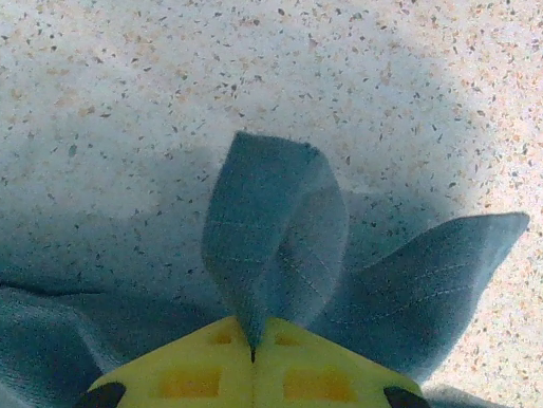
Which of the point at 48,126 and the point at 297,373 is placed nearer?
the point at 297,373

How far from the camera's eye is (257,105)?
0.631 ft

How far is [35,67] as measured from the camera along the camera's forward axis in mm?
171

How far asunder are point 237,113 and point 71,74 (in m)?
0.08

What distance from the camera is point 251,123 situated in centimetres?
19.3

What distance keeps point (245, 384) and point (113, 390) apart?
21mm

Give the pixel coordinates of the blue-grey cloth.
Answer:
(275, 223)

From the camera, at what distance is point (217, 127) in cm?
18.9

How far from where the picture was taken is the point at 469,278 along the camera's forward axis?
203 mm

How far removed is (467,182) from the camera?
0.22 metres

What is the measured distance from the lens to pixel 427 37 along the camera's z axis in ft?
0.68

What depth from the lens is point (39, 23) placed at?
0.17 meters

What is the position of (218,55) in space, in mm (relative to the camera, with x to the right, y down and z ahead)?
(-25, -69, 187)

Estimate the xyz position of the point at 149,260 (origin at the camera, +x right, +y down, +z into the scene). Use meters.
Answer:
(-0.057, 0.026, 0.188)

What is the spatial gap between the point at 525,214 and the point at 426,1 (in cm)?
12.4

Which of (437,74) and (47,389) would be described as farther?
(437,74)

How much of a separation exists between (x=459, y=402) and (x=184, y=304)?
157mm
